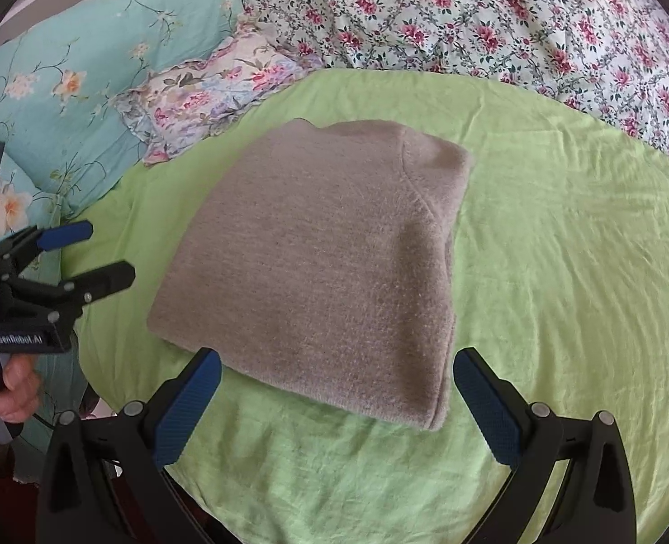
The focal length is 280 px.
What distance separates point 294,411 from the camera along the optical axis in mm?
165

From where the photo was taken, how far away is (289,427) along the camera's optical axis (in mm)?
160

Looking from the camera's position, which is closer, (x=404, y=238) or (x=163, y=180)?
(x=404, y=238)

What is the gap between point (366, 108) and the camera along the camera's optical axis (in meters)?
0.40

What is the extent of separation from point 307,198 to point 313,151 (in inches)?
2.76

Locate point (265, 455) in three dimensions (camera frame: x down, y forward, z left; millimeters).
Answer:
(120, 151, 46)

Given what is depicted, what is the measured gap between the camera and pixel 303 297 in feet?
0.58

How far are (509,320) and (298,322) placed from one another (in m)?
0.16

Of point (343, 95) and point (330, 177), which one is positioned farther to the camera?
point (343, 95)

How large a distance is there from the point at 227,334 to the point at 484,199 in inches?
10.58

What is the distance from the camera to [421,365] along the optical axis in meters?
0.14

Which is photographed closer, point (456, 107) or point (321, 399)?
point (321, 399)

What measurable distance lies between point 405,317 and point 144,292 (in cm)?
28.5

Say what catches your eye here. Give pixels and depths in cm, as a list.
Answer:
- sweater [321,266]: 18.2 cm

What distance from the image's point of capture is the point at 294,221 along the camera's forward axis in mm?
199

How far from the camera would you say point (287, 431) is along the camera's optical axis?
158 mm

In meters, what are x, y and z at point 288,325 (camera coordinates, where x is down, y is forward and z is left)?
(0.033, 0.169, 0.028)

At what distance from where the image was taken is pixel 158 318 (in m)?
0.20
